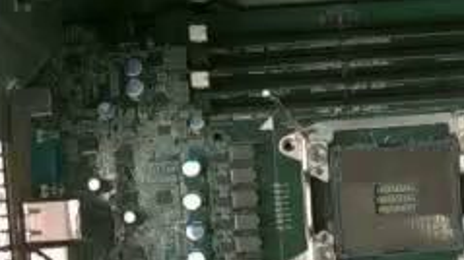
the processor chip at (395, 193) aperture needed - 5.8 cm
